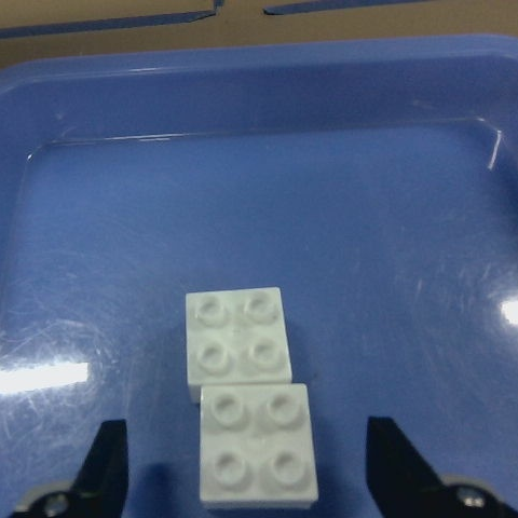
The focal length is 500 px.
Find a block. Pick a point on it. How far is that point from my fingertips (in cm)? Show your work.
Where the fingertips would meet: at (246, 443), depth ≈ 16.0 cm
Block: at (257, 464), depth ≈ 14.0 cm
Ahead = object depth − fingertip depth = 14.0 − 16.0 = -2.0 cm
Right of the fingertips ≈ 0.2 cm
Down from the fingertips ≈ -0.1 cm
Distance = √(ahead² + right² + down²) = √((-2.0)² + 0.2² + (-0.1)²) = 2.0 cm
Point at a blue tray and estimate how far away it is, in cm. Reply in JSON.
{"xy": [368, 178], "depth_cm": 21.9}
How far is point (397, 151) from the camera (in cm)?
22.7
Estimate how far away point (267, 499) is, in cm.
13.6
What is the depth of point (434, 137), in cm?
23.1
